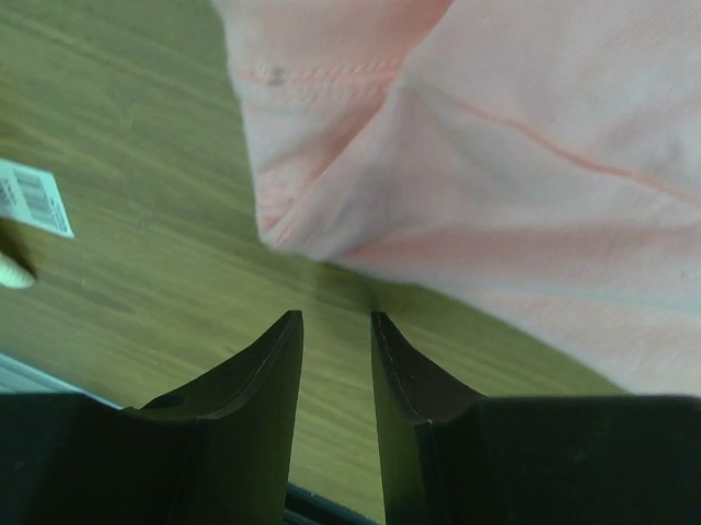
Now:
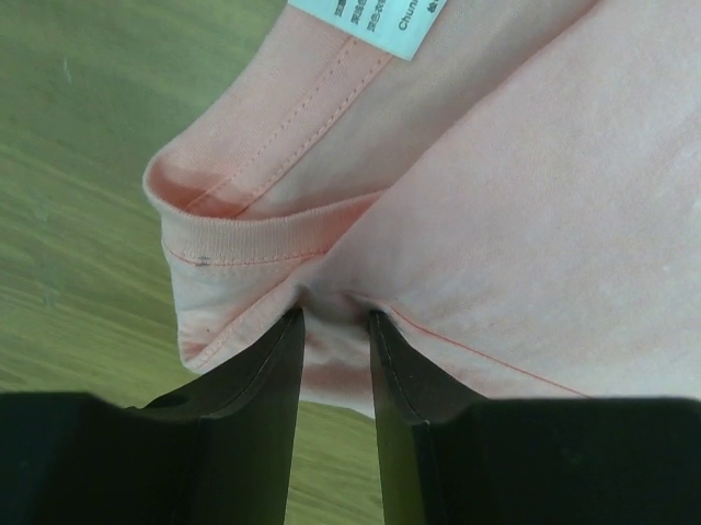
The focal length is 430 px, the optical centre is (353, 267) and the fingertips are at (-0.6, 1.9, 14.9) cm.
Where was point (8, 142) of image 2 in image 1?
[87, 38]
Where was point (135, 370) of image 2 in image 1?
[228, 297]
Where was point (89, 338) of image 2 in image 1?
[183, 263]
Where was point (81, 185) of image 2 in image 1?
[159, 80]
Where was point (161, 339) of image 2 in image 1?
[250, 261]
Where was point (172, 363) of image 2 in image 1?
[263, 289]
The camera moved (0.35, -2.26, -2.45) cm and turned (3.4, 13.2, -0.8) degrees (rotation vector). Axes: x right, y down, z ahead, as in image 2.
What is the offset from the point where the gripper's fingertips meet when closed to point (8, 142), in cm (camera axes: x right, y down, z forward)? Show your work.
Match in image 1: (87, 38)
Lens distortion: small
Corrected for the turn = (87, 38) rotated by (-3.4, -13.2, 0.8) degrees = (-59, 24)
Disparity in y = 24 - 142 = -118 px
Pixels from centre = 24 - 267 = -243 px
Depth = (focal length · move down - pixels from centre · move ahead) / disparity = (430 · (-2.26) - (-243) · (-2.45)) / (-118) = (-971.8 - 595.35) / (-118) = -1567.15 / (-118) = 13.3 cm
Right of the camera = (x - centre x) · depth / focal length = (8 - 353) · 13.3 / 430 = -10.7 cm
Down from the camera = (y - centre y) · depth / focal length = (142 - 267) · 13.3 / 430 = -3.9 cm
From the fingertips = (right, down, depth) - fingertips = (-10.7, -3.9, 13.3) - (-0.6, 1.9, 14.9) = (-10.1, -5.8, -1.6) cm
Is that point where the fingertips would close? no
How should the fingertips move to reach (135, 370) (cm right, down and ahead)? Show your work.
Match in image 1: (228, 297)
Lens distortion: small
Corrected for the turn = (228, 297) rotated by (-3.4, -13.2, 0.8) degrees = (109, 325)
Disparity in y = 325 - 370 = -45 px
Pixels from centre = 325 - 267 = 58 px
Depth = (focal length · move down - pixels from centre · move ahead) / disparity = (430 · (-2.26) - 58 · (-2.45)) / (-45) = (-971.8 - (-142.1)) / (-45) = -829.7 / (-45) = 18.4 cm
Right of the camera = (x - centre x) · depth / focal length = (135 - 353) · 18.4 / 430 = -9.3 cm
Down from the camera = (y - centre y) · depth / focal length = (370 - 267) · 18.4 / 430 = 4.4 cm
From the fingertips = (right, down, depth) - fingertips = (-9.3, 4.4, 18.4) - (-0.6, 1.9, 14.9) = (-8.7, 2.5, 3.5) cm
Is that point where the fingertips would close? no
